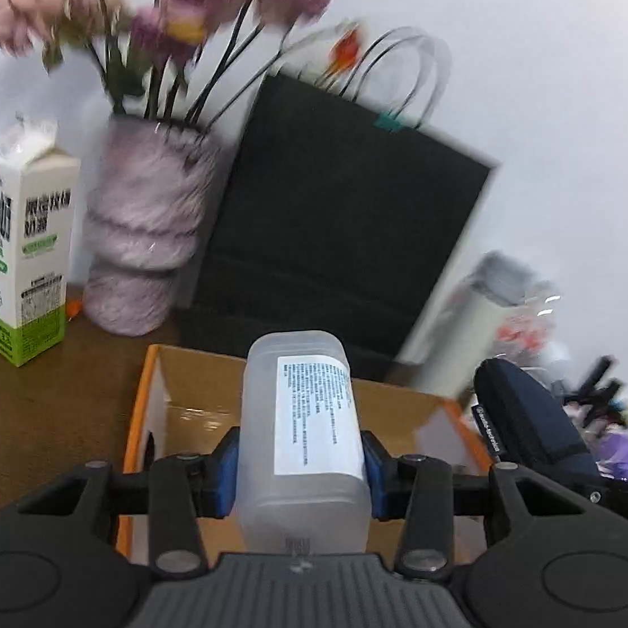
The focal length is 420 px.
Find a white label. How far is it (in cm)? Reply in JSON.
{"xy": [302, 442], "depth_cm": 12.1}
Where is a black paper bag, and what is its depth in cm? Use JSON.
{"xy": [336, 223], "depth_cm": 42.0}
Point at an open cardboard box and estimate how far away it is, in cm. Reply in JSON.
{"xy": [190, 409], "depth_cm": 39.4}
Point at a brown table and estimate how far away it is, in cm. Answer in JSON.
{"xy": [4, 426], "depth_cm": 28.6}
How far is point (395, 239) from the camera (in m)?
0.432
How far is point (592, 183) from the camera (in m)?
0.530
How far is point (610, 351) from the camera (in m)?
0.751
